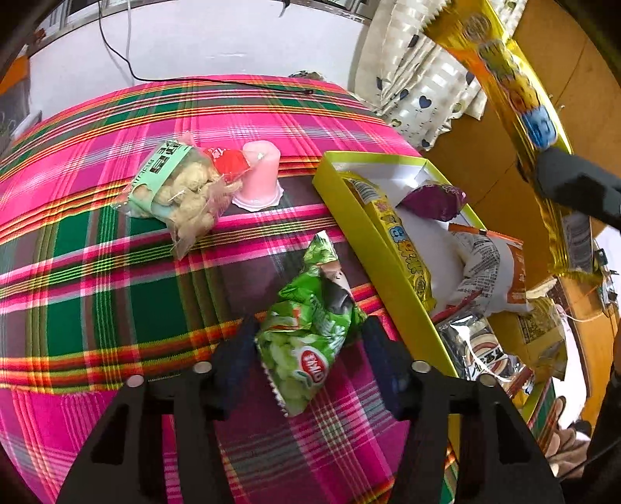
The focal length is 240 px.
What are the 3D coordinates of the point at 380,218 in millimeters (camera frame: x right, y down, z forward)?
(53, -31, 167)

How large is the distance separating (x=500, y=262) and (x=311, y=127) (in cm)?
26.0

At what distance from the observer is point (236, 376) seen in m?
0.077

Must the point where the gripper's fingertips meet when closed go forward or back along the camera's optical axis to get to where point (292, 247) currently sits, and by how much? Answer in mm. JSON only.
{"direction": "forward", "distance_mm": 32}

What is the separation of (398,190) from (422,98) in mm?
668

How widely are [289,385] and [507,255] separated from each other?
0.584ft

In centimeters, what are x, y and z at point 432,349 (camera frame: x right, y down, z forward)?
(7.2, 5.2, 11.9)

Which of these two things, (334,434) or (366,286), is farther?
(366,286)

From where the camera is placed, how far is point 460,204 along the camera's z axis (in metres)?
0.190

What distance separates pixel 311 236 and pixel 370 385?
0.358ft

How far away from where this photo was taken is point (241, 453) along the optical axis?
8.7cm

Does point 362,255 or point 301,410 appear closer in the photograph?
point 301,410

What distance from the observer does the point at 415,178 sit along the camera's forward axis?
0.262m

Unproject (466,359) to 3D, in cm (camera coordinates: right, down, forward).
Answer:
(10.0, 6.3, 11.7)

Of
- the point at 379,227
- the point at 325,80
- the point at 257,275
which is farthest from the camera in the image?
the point at 325,80

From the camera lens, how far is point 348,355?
13.2 centimetres

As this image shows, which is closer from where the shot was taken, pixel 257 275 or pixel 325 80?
pixel 257 275

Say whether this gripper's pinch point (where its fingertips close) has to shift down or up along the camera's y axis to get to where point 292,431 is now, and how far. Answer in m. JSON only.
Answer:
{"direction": "down", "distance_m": 0.054}

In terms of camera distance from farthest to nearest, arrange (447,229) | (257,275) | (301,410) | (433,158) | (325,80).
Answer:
1. (433,158)
2. (325,80)
3. (447,229)
4. (257,275)
5. (301,410)

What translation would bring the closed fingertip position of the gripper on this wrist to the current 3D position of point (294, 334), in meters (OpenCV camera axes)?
(-0.006, -0.002, -0.029)

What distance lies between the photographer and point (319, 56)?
51.2cm

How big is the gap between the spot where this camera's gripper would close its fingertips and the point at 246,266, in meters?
0.051

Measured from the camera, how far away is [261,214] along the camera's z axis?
17.1 centimetres

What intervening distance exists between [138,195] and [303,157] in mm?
164

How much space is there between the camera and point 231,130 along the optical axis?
225 millimetres

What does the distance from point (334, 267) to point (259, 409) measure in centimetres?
8.3

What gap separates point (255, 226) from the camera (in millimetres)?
163
